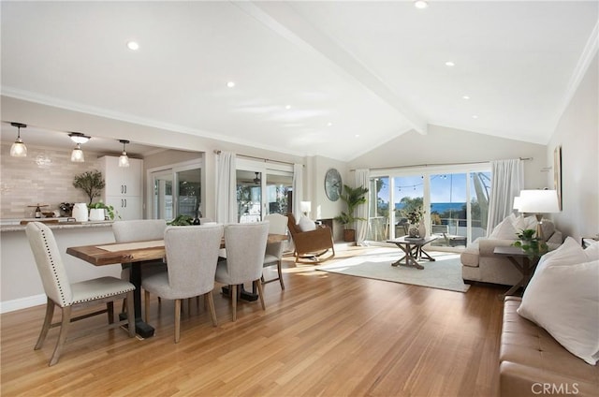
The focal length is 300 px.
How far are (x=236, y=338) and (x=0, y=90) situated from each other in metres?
3.67

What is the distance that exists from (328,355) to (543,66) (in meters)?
3.56

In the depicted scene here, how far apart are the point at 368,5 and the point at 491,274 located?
12.3ft

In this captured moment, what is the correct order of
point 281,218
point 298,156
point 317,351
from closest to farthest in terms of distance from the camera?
point 317,351, point 281,218, point 298,156

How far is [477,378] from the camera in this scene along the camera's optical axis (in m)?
2.01

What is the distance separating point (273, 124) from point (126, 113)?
97.5 inches

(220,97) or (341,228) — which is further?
(341,228)

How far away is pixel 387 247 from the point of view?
26.3ft

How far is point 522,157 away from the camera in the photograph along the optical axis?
252 inches

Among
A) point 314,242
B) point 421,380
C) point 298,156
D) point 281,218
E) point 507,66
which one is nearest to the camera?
point 421,380

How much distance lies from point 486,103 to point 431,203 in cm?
326

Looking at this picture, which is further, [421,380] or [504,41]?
[504,41]

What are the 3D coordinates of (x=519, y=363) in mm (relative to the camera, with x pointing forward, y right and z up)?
(1438, 1061, -795)

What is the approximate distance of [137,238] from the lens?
349 cm

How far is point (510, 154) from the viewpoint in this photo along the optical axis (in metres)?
6.54

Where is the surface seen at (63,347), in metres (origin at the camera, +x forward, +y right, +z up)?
(2.38, -1.88, -1.19)

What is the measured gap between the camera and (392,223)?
8.23 metres

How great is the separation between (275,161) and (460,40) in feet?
14.9

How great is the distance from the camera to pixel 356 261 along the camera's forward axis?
603cm

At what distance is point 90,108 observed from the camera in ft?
12.8

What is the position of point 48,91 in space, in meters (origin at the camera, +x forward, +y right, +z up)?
(3.47, -2.92, 1.25)

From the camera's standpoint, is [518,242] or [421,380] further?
[518,242]

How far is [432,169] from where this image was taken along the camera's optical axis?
757 cm
